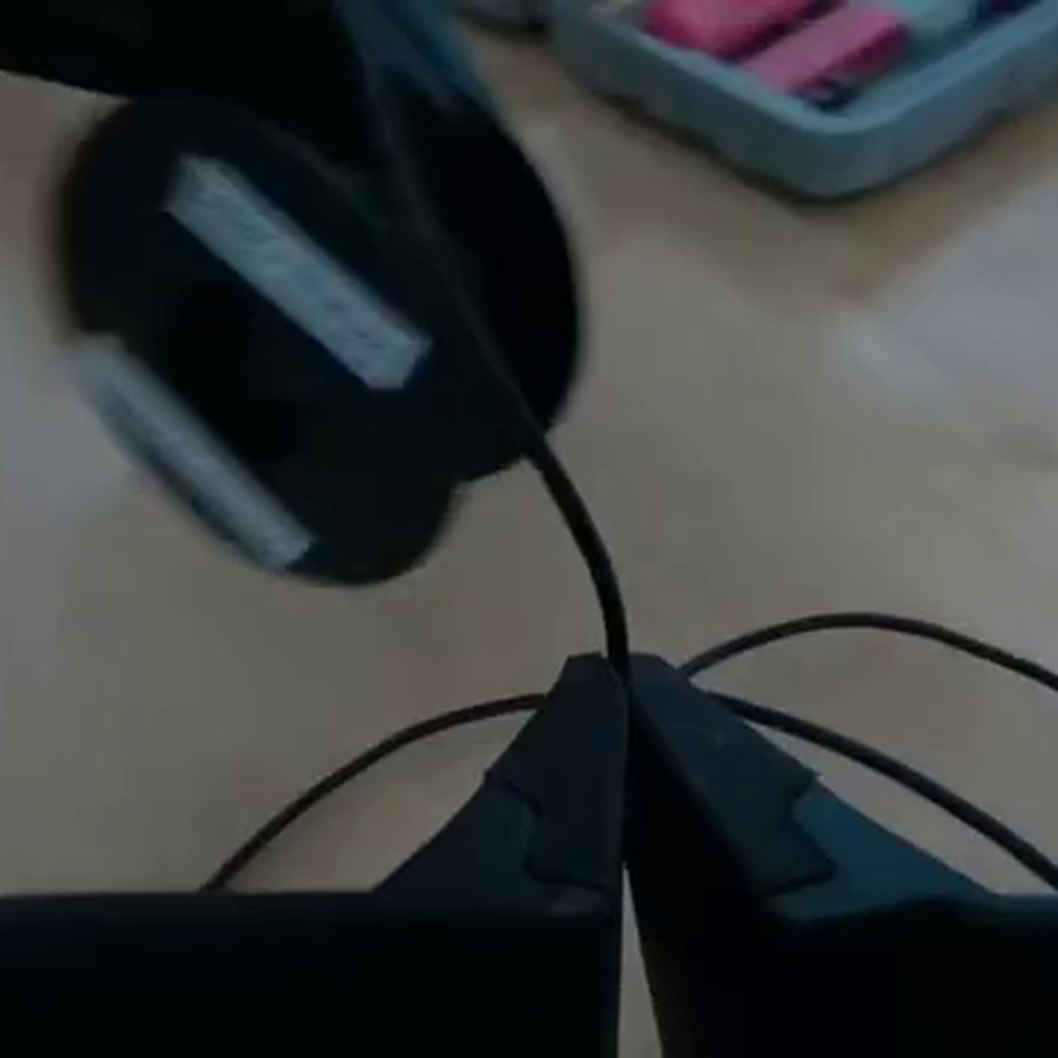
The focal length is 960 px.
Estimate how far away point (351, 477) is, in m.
0.123
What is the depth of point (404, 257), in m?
0.103
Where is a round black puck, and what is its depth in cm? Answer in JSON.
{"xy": [318, 327], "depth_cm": 11.0}
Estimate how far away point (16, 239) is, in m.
0.268
